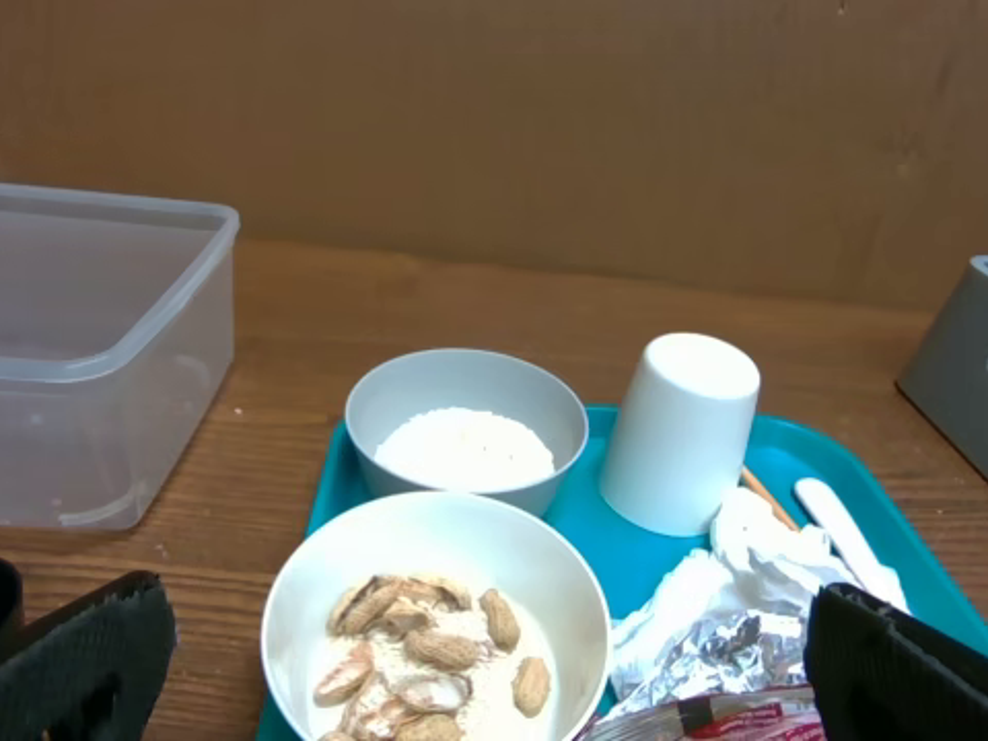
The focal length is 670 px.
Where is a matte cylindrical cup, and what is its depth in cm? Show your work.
Position in the image: (669, 474)
Edge pixels: (655, 532), (707, 337)
Size in pixels = sqrt((707 - 655)^2 + (532 - 337)^2) = 202 px
True size: about 10.1 cm
Depth = focal length * true size / size in pixels = 670 * 10.1 / 202 = 33.5 cm
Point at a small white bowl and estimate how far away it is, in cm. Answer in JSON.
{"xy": [460, 536], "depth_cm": 28.2}
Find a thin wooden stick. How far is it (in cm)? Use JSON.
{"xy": [748, 476], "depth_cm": 36.1}
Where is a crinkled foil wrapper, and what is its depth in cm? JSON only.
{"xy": [733, 657], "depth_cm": 24.9}
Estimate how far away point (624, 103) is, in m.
0.539
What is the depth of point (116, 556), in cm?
29.4
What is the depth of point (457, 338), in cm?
49.1
